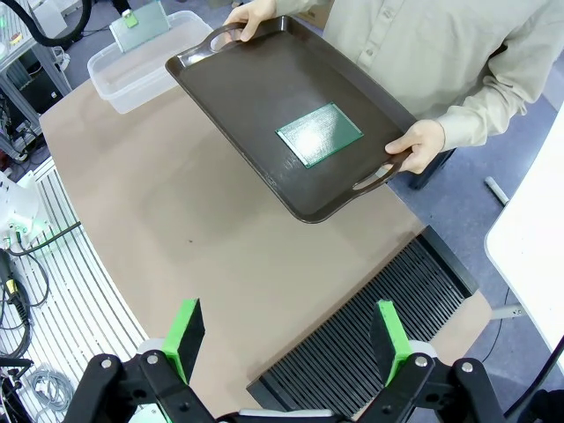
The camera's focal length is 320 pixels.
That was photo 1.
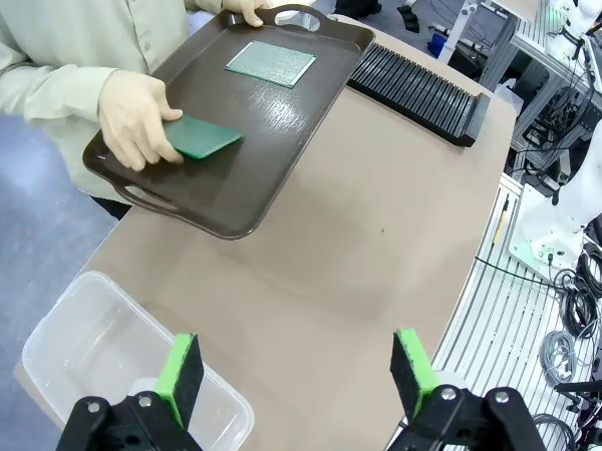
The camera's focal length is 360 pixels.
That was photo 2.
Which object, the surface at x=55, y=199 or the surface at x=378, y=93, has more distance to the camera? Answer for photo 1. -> That's the surface at x=55, y=199.
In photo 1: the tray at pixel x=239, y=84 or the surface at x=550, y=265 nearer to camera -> The tray at pixel x=239, y=84 is closer.
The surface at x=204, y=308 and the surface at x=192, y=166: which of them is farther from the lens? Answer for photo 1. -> The more distant is the surface at x=192, y=166.
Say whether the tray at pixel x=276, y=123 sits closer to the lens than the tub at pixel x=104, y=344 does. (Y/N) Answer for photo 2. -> Y
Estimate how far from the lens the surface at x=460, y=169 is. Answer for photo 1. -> That's 179.2 cm.
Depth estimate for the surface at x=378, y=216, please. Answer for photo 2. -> Approximately 66.2 cm.
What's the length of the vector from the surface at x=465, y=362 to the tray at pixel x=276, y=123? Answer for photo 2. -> That's roughly 62.7 cm.
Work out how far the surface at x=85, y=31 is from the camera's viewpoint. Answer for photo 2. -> It's 39.7 cm away.
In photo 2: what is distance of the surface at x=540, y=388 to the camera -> It's 67.4 cm away.
